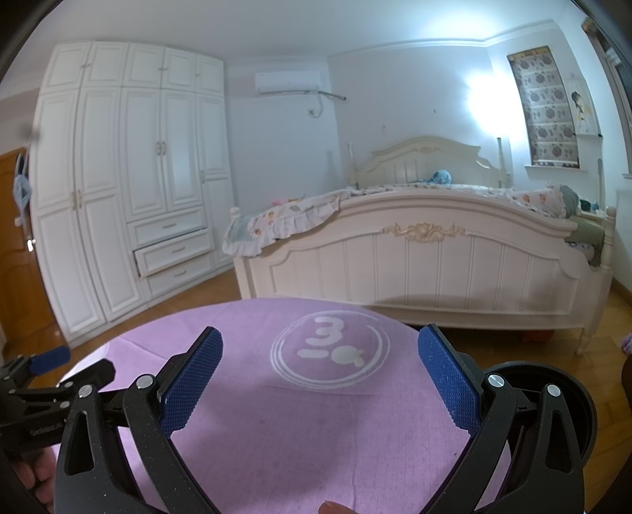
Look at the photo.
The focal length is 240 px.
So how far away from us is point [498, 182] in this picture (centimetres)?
211.9 cm.

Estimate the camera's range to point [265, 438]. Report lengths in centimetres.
17.4 cm.

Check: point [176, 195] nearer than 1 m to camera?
No.

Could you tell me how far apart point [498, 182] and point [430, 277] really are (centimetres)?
223.6 cm.

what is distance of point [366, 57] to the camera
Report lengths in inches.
91.0 in.

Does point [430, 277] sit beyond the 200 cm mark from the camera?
No.

